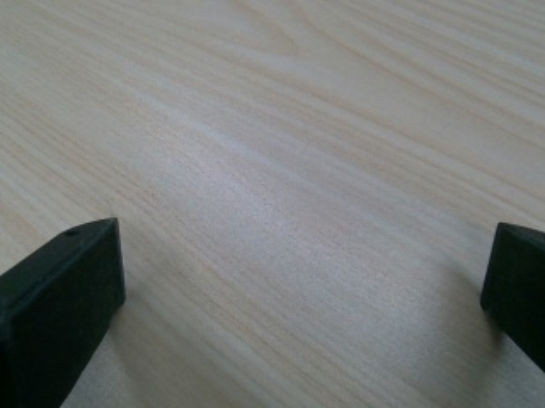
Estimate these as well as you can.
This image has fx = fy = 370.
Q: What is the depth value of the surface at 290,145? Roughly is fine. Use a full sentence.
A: The surface at 290,145 is at a depth of 12 cm.
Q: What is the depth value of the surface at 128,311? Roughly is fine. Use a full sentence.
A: The surface at 128,311 is at a depth of 9 cm.
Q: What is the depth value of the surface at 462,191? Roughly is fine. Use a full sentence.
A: The surface at 462,191 is at a depth of 11 cm.
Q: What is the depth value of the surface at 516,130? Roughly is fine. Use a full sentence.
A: The surface at 516,130 is at a depth of 12 cm.
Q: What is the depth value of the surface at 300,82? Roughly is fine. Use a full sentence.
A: The surface at 300,82 is at a depth of 13 cm.
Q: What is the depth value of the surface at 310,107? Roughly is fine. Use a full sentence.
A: The surface at 310,107 is at a depth of 13 cm.
